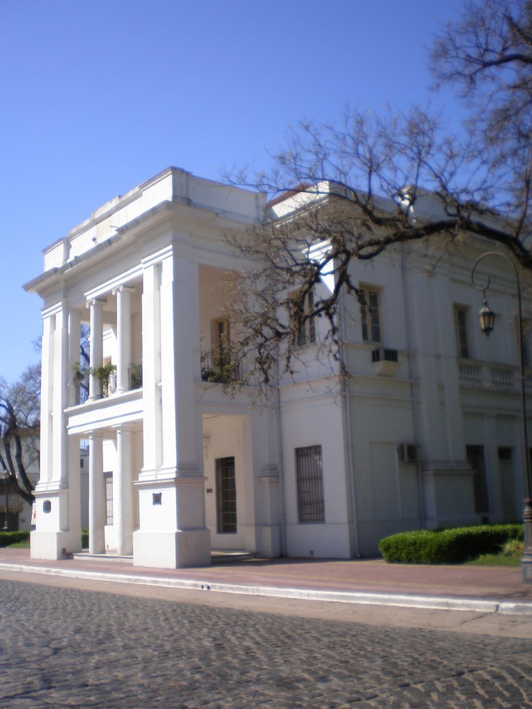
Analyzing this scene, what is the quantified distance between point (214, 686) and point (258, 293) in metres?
8.98

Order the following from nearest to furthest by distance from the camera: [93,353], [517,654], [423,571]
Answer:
[517,654] < [423,571] < [93,353]

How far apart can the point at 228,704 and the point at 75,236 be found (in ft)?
71.0

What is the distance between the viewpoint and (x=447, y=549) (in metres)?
16.4

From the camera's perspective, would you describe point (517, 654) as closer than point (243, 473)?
Yes

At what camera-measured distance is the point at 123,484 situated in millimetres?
21562

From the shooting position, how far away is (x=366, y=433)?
20.1m

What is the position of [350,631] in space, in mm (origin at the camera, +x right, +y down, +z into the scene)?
(1027, 3385, 9383)

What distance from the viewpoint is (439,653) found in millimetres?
7793

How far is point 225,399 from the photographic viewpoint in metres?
20.7

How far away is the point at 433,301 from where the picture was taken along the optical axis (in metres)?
22.7

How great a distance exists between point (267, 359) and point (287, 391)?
7031mm

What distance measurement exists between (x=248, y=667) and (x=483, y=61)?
11.4 metres

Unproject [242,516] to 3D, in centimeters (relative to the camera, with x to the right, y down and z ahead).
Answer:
(-67, 468, 2227)

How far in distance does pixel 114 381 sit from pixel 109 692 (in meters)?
17.7

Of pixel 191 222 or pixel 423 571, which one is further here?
pixel 191 222

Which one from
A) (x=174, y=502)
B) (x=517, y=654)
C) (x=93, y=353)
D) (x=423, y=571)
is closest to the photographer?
(x=517, y=654)

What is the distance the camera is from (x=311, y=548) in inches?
792

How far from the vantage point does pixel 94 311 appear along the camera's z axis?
942 inches

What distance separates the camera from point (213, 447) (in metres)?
23.9

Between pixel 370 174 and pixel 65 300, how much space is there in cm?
1421

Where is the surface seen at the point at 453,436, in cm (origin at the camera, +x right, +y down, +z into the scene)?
(532, 233, 2184)

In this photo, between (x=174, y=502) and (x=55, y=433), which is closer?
(x=174, y=502)
